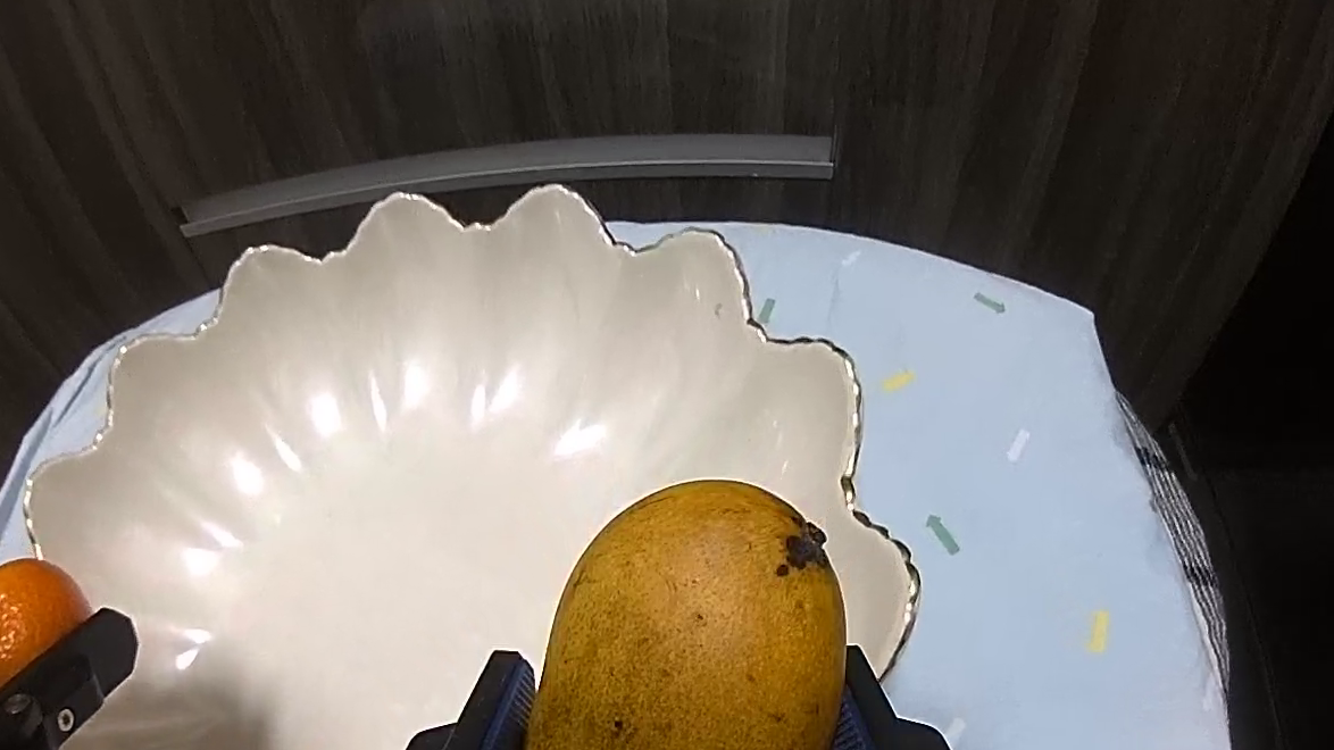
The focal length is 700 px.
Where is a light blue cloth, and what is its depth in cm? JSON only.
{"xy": [1058, 653], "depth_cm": 19.3}
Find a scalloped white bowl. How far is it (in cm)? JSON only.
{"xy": [344, 490], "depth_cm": 24.1}
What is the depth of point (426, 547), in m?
0.227
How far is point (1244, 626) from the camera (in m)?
0.478
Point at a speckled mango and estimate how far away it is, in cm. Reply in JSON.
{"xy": [685, 710], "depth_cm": 9.0}
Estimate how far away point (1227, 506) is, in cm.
51.1
